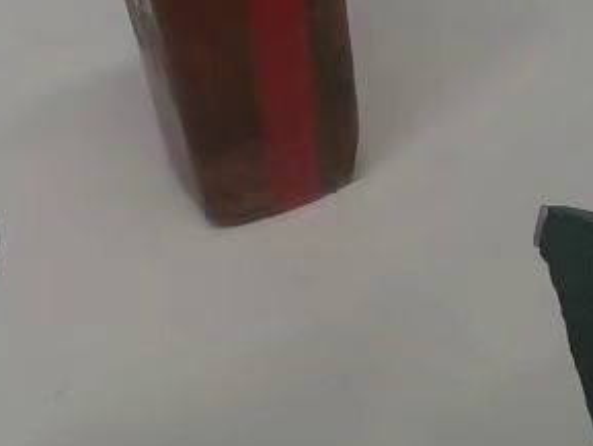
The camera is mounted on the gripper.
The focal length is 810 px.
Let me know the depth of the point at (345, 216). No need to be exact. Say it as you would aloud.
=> twenty-one centimetres
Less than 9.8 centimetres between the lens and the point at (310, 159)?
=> nope
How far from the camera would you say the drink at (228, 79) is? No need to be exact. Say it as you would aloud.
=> eighteen centimetres
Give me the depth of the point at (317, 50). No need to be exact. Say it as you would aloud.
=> eighteen centimetres
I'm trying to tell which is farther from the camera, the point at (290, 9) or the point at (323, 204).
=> the point at (323, 204)
